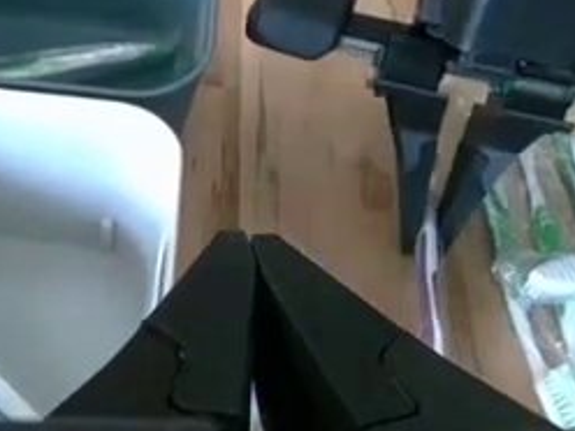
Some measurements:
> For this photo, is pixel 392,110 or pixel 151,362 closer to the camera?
Pixel 151,362 is nearer.
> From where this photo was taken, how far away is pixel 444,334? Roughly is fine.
It's roughly 0.32 m from the lens.
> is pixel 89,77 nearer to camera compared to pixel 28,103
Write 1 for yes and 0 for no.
0
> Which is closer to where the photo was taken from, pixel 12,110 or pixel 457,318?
Pixel 12,110 is nearer.
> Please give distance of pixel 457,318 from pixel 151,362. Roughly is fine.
Around 0.27 m, point to point.
